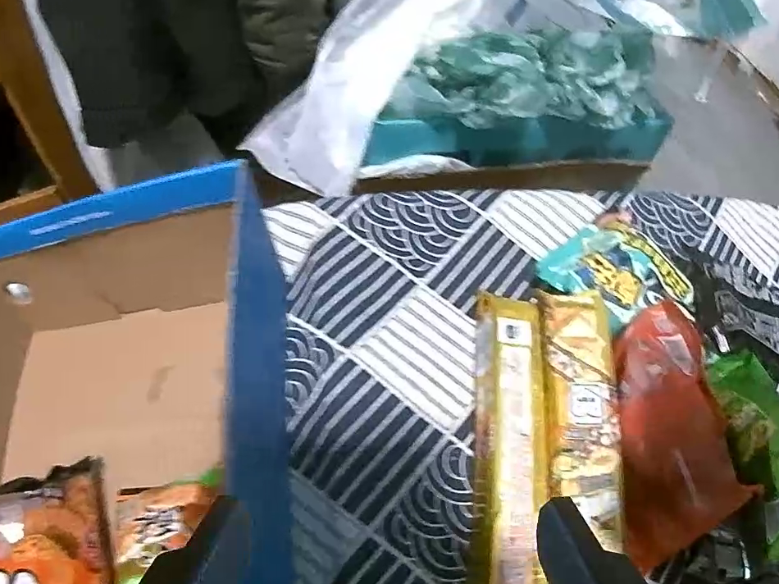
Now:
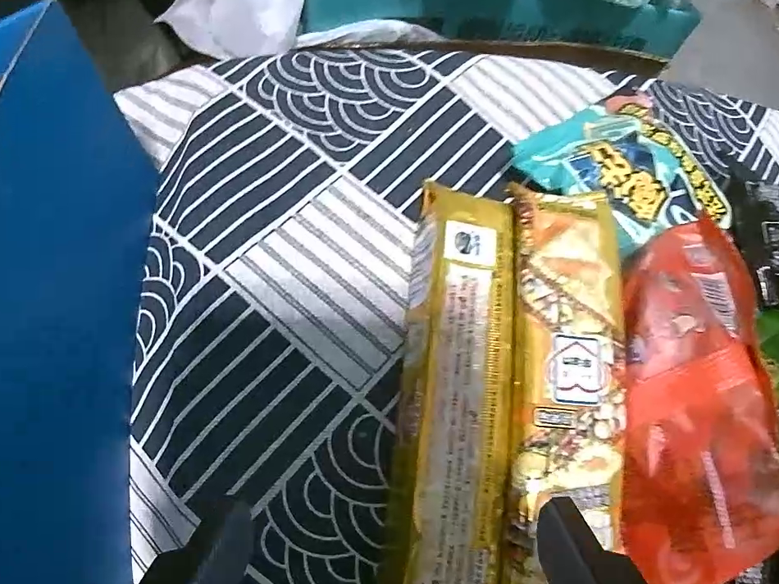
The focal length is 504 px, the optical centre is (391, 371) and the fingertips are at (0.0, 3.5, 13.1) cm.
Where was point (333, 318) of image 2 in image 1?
[427, 384]
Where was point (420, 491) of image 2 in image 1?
[494, 488]
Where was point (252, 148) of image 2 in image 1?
[358, 268]
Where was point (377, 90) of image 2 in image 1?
[439, 224]
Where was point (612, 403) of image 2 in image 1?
[610, 423]
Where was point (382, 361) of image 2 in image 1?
[461, 411]
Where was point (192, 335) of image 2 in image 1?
[336, 397]
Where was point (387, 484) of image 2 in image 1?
[471, 489]
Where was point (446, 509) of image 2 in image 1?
[513, 492]
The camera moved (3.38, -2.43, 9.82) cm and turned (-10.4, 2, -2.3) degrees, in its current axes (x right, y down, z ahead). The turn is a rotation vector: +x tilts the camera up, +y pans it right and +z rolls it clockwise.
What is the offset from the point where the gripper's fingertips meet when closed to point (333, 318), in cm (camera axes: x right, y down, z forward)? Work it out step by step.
Same point in image 1: (427, 384)
Lens distortion: small
With the camera's turn undone = (427, 384) rotated by (10.4, -2, 2.3) degrees = (411, 293)
Parallax in x = 411 - 333 = 78 px
Pixels from centre = 411 - 391 = 20 px
Depth = (focal length · move right - pixels from centre · move ahead) / parallax = (504 · 3.38 - 20 · 9.82) / 78 = (1703.52 - 196.4) / 78 = 1507.12 / 78 = 19.3 cm
Right of the camera = (x - centre x) · depth / focal length = (333 - 391) · 19.3 / 504 = -2.2 cm
Down from the camera = (y - centre y) · depth / focal length = (318 - 371) · 19.3 / 504 = -2.0 cm
From the fingertips = (right, down, depth) - fingertips = (-2.2, -2.0, 19.3) - (0.0, 3.5, 13.1) = (-2.2, -5.5, 6.2) cm
Is that point where the fingertips would close? no
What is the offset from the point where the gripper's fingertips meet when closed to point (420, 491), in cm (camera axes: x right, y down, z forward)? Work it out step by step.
Same point in image 1: (494, 488)
Lens distortion: small
With the camera's turn undone = (494, 488) rotated by (10.4, -2, 2.3) degrees = (471, 398)
Parallax in y = 398 - 491 = -93 px
Pixels from centre = 398 - 371 = 27 px
Depth = (focal length · move down - pixels from centre · move ahead) / parallax = (504 · (-2.43) - 27 · 9.82) / (-93) = (-1224.72 - 265.14) / (-93) = -1489.86 / (-93) = 16.0 cm
Right of the camera = (x - centre x) · depth / focal length = (420 - 391) · 16.0 / 504 = 0.9 cm
Down from the camera = (y - centre y) · depth / focal length = (491 - 371) · 16.0 / 504 = 3.8 cm
From the fingertips = (right, down, depth) - fingertips = (0.9, 3.8, 16.0) - (0.0, 3.5, 13.1) = (0.9, 0.3, 2.9) cm
Is that point where the fingertips would close? no
